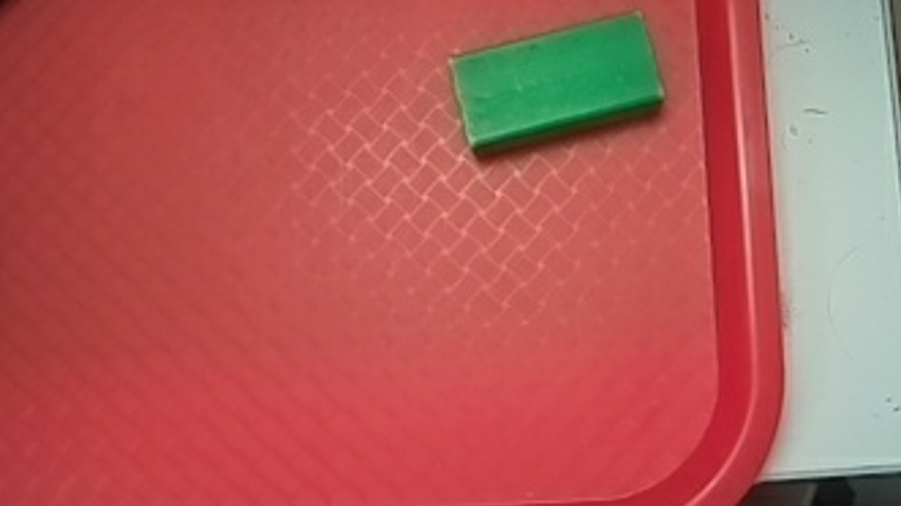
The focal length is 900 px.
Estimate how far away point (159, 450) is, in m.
0.286
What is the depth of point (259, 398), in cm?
28.6
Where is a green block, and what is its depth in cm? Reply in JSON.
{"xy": [553, 82], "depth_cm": 27.9}
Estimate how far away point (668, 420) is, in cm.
28.2
